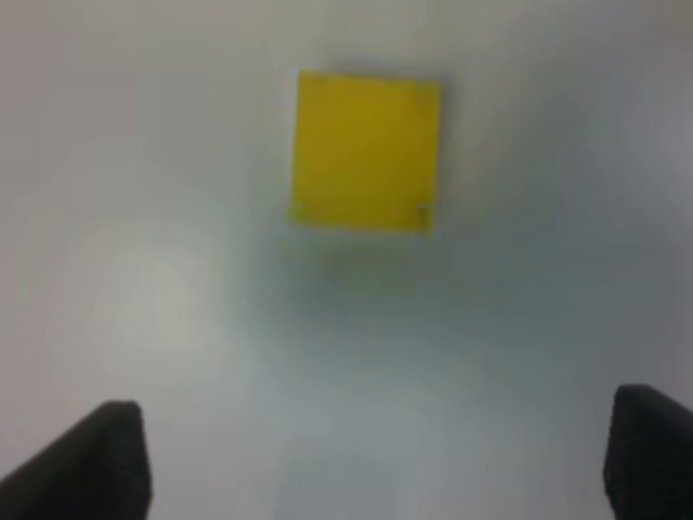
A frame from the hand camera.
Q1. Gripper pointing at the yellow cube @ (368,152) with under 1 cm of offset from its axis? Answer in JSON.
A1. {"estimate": false}

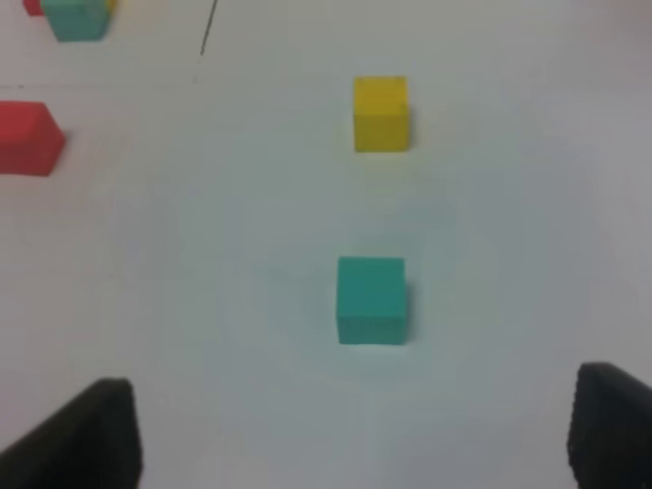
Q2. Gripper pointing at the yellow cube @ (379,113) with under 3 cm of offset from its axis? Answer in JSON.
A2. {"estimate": false}

